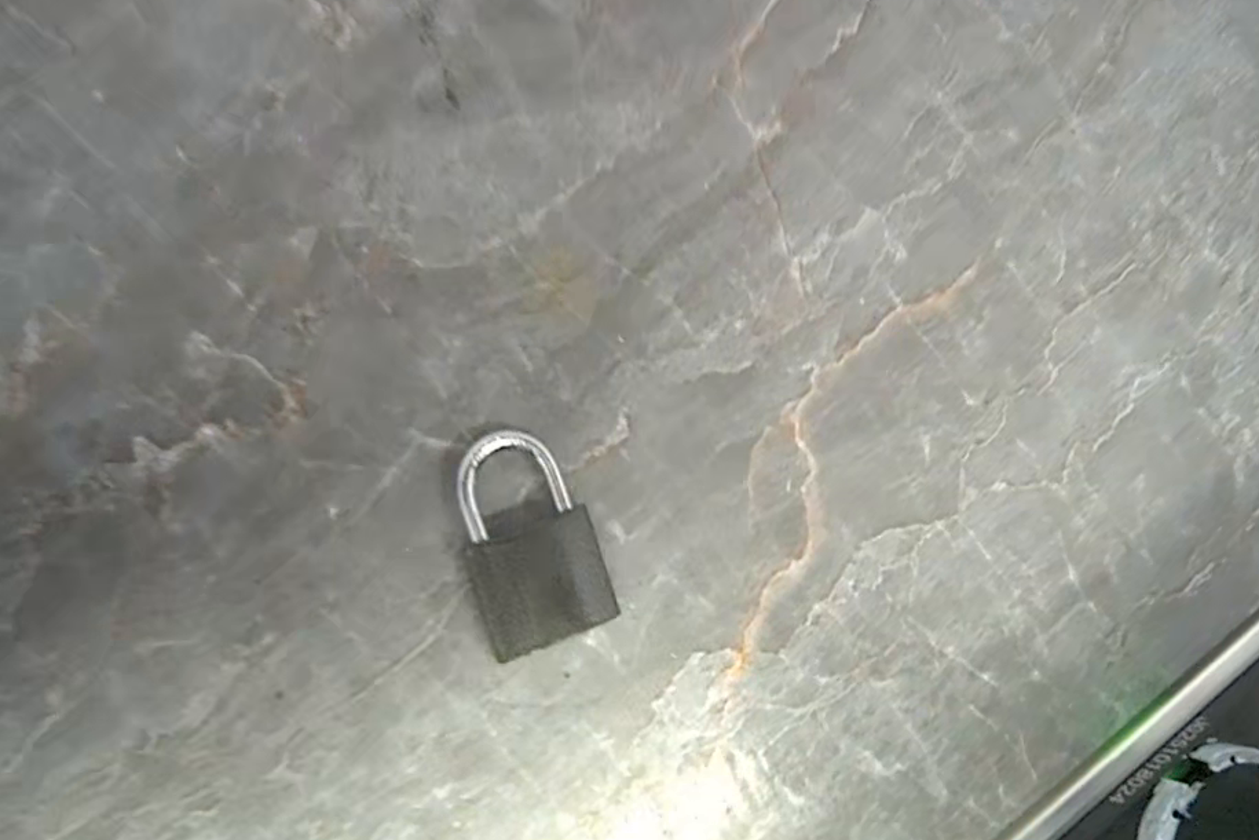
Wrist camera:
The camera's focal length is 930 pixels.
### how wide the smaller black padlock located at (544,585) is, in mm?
31

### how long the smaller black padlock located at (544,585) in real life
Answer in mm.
52

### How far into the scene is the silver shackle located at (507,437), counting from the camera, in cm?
23.5

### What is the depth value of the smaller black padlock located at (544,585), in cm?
22.5

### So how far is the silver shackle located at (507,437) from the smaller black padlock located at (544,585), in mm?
37

